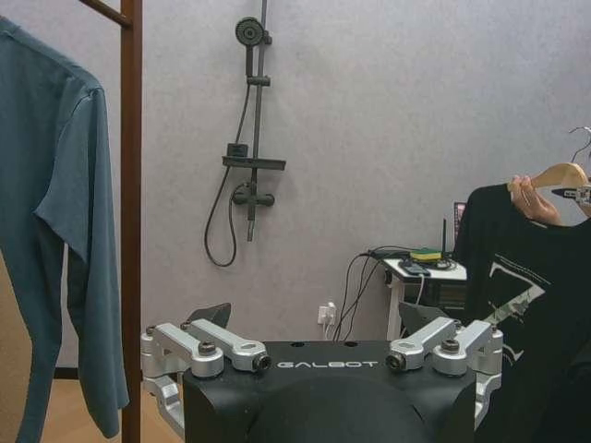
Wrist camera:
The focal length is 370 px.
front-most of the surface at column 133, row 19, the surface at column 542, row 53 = The surface at column 133, row 19.
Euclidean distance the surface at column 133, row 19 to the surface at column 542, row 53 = 1.82 meters.
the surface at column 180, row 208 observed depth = 1.73 meters.
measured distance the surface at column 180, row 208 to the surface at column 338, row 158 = 0.79 meters.
